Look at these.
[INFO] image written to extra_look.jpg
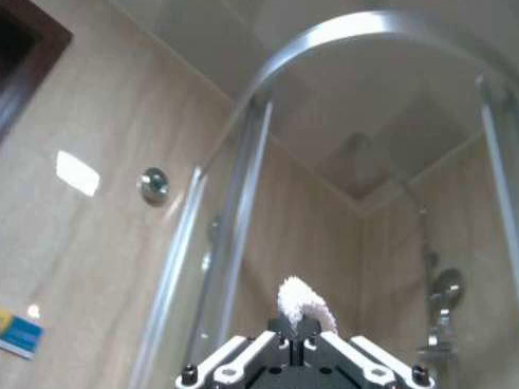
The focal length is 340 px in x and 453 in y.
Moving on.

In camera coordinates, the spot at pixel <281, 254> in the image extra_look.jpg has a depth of 1.34 meters.
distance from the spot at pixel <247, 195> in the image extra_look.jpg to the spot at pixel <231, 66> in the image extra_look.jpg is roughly 0.71 meters
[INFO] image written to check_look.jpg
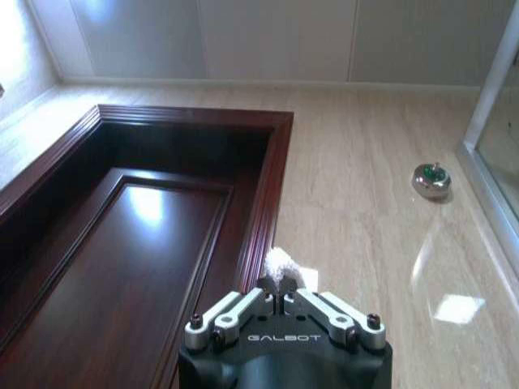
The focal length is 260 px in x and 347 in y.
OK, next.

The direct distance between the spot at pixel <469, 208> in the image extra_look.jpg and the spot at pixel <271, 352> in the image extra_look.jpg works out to 1.29 meters.
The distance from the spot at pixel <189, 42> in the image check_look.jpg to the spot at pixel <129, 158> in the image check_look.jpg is 0.45 meters.
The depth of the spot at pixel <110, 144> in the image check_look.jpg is 1.05 meters.
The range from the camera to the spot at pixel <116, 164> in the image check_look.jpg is 1.04 meters.
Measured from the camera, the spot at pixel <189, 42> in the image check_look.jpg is 1.12 meters away.
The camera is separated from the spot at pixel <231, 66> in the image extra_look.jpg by 1.39 meters.
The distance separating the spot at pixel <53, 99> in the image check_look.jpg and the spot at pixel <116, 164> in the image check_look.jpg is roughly 0.50 meters.
